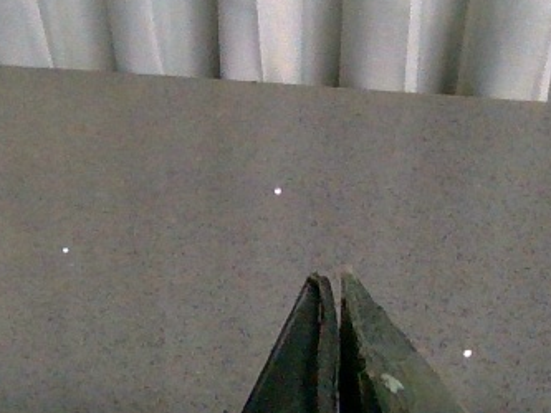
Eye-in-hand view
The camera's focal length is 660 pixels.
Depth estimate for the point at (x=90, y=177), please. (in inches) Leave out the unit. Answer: 22.8
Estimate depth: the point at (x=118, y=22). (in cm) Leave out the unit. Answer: 72.1
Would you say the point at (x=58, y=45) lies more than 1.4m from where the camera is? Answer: No
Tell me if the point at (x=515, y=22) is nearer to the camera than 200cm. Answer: Yes
